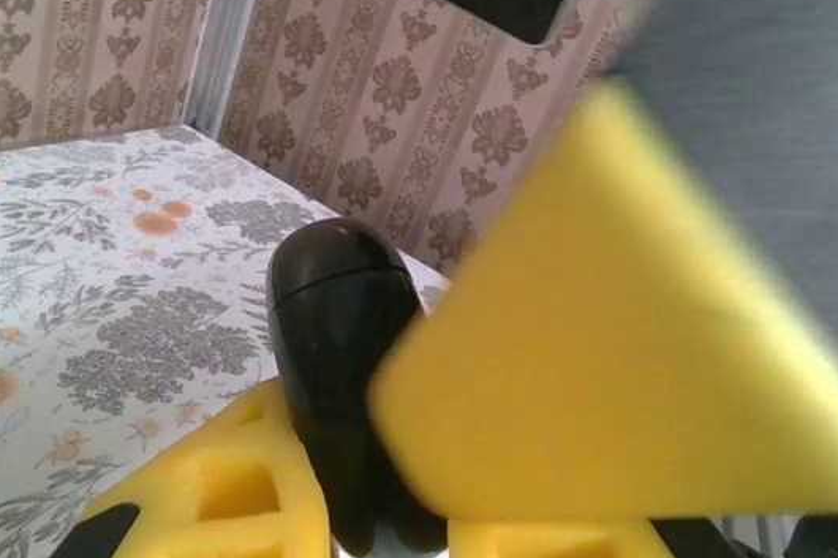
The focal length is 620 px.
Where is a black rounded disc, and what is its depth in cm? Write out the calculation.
Position in the image: (334, 331)
Edges: (334, 218), (370, 551)
Size in pixels = √((370 − 334)² + (551 − 218)²) = 335 px
Real size ≈ 4.2 cm
Distance from the camera = focal length × real size / size in pixels = 620 × 4.2 / 335 = 7.8 cm
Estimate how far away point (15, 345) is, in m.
0.403
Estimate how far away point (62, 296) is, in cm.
45.9
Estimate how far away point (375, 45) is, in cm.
74.8
